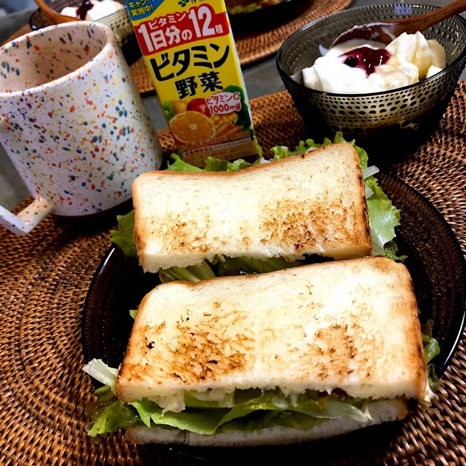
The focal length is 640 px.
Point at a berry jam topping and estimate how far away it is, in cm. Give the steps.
Location: (366, 58)
Opposite edges: (341, 57), (390, 57)
Apparent size = 390 - 341 = 49 px
Actual size ≈ 2.7 cm
Distance = focal length * actual size / apparent size = 640 * 2.7 / 49 = 35.3 cm
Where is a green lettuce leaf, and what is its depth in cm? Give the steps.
Location: (215, 414)
Opposite edges: (85, 410), (362, 408)
Apparent size = sqrt((362 - 85)^2 + (410 - 408)^2) = 277 px
Actual size ≈ 11.7 cm
Distance = focal length * actual size / apparent size = 640 * 11.7 / 277 = 27.0 cm
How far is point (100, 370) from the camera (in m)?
0.29
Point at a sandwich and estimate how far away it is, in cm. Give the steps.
Location: (269, 358)
Opposite edges: (96, 392), (419, 329)
Apparent size = sqrt((419 - 96)^2 + (392 - 329)^2) = 329 px
Actual size ≈ 14.2 cm
Distance = focal length * actual size / apparent size = 640 * 14.2 / 329 = 27.6 cm
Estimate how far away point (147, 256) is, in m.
0.32
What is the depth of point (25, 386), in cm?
31.6
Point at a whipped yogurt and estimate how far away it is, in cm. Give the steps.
Location: (375, 65)
Opposite edges: (303, 76), (444, 53)
Apparent size = sqrt((444 - 303)^2 + (76 - 53)^2) = 143 px
Actual size ≈ 8.0 cm
Distance = focal length * actual size / apparent size = 640 * 8.0 / 143 = 35.8 cm
